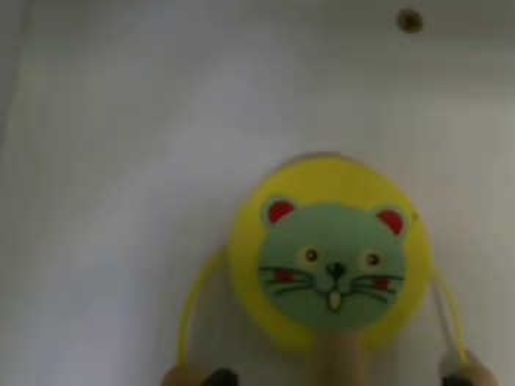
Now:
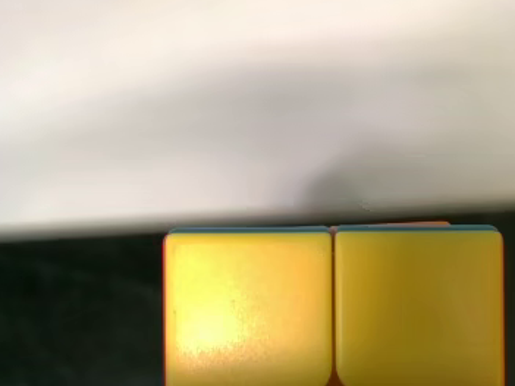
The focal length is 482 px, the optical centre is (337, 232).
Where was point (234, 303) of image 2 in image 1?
out of view
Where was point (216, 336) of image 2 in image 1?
out of view
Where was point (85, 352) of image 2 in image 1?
out of view
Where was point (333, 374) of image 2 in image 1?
moved
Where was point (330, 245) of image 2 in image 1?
moved
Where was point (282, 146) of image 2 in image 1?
out of view
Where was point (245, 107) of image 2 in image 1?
out of view
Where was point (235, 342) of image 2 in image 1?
out of view
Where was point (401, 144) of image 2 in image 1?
out of view
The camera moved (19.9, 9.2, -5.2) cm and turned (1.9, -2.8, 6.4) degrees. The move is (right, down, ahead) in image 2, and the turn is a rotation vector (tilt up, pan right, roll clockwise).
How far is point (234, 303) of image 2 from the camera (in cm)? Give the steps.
In image 1: out of view, so can't triangulate
Depth ≈ 7.0 cm
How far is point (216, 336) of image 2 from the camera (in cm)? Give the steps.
In image 1: out of view, so can't triangulate
Depth ≈ 7.0 cm
